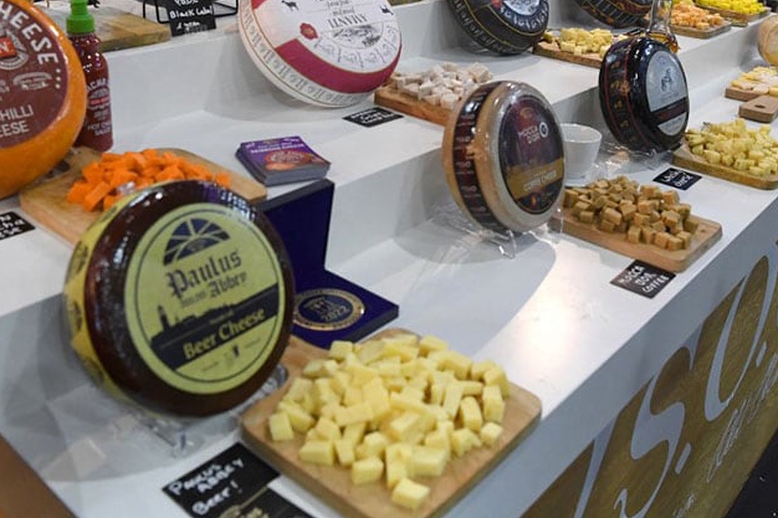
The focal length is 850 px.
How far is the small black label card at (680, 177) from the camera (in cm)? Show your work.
Endpoints: (652, 180), (701, 177)
Physical size ≈ 11.8 cm
Size in the image = √((701 - 652)² + (180 - 177)²) = 49 px
Distance = focal length × physical size / size in the image = 850 × 11.8 / 49 = 204.7 cm
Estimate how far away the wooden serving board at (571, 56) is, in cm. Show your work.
Endpoints: (534, 47), (601, 62)
Physical size ≈ 19.8 cm
Size in the image = √((601 - 534)² + (62 - 47)²) = 69 px
Distance = focal length × physical size / size in the image = 850 × 19.8 / 69 = 243.9 cm
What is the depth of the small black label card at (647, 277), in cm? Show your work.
Endpoints: (610, 282), (675, 276)
Physical size ≈ 11.9 cm
Size in the image = √((675 - 610)² + (282 - 276)²) = 65 px
Distance = focal length × physical size / size in the image = 850 × 11.9 / 65 = 155.6 cm
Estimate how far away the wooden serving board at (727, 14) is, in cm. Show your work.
Endpoints: (700, 8), (767, 9)
Physical size ≈ 24.8 cm
Size in the image = √((767 - 700)² + (9 - 8)²) = 67 px
Distance = focal length × physical size / size in the image = 850 × 24.8 / 67 = 314.6 cm
